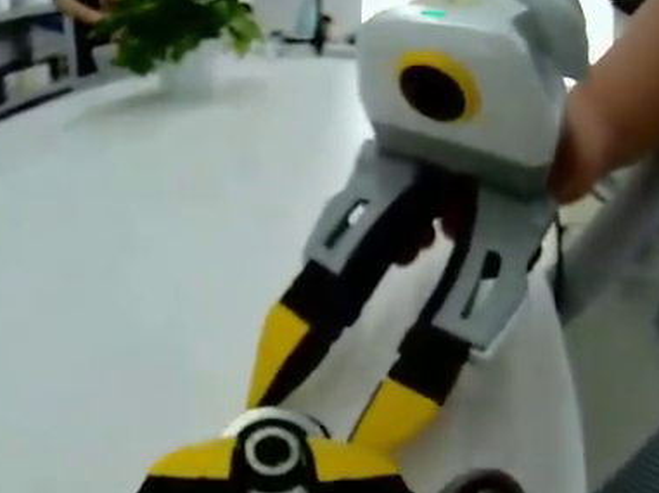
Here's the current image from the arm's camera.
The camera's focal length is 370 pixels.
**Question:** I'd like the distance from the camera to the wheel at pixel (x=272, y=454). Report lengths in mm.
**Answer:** 117 mm

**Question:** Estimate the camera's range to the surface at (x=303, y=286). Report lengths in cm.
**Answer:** 14.8 cm

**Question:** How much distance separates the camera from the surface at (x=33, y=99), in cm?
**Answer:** 165.2 cm

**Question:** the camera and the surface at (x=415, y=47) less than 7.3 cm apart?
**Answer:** No

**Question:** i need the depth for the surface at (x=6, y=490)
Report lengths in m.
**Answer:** 0.083 m

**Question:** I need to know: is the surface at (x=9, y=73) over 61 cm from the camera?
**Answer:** Yes

